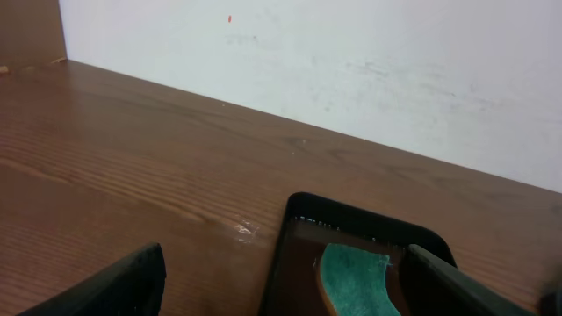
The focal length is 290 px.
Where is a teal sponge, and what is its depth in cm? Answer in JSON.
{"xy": [356, 276], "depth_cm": 27.0}
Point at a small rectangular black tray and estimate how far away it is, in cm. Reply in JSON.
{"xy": [369, 220], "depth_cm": 33.9}
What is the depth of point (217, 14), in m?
0.536
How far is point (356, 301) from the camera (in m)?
0.251
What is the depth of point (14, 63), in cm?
52.3
